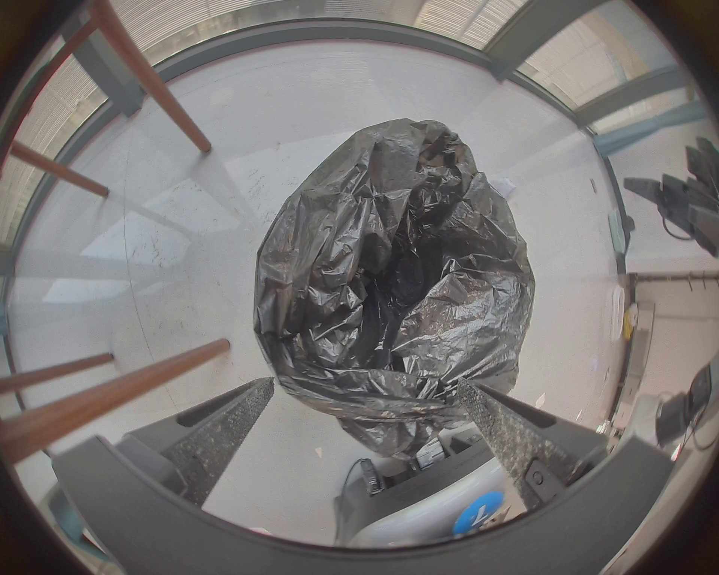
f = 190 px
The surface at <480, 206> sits 14.1 cm from the camera.
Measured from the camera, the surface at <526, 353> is 50.0 cm away.
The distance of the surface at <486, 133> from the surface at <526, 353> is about 74.9 cm.
